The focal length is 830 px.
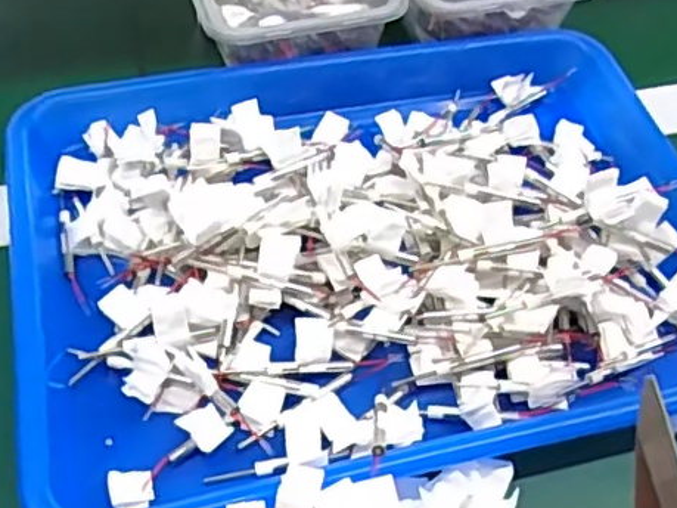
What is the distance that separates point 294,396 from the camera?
13.90 inches

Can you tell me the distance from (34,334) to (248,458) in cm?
10.5

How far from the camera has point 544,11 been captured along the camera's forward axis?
1.638ft

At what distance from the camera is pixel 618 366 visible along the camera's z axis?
362 mm

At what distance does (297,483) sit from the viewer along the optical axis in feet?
1.001

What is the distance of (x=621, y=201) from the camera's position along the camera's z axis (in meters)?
0.383

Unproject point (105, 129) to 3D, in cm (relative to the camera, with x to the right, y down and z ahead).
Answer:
(-12.1, -6.4, 44.2)

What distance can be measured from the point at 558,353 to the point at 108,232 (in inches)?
8.53

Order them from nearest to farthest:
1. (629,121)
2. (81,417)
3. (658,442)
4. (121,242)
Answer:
1. (658,442)
2. (81,417)
3. (121,242)
4. (629,121)

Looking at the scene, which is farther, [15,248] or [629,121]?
[629,121]

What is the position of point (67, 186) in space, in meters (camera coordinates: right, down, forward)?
(-0.133, -0.032, 0.415)

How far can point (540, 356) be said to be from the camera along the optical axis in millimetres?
369

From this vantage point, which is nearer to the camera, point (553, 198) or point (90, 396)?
point (90, 396)

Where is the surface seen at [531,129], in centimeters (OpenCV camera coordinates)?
(10.4, -6.7, 44.6)

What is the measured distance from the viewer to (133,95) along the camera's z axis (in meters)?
0.451

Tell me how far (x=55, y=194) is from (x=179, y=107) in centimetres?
8.5

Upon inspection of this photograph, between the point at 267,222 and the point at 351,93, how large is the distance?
6.33 inches

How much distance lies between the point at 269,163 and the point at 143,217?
67 mm

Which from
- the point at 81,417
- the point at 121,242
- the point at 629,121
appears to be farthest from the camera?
the point at 629,121

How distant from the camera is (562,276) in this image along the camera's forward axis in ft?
1.199

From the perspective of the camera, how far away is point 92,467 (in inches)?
13.08

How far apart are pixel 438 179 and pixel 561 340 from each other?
0.321 feet

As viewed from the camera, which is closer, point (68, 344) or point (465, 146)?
point (68, 344)
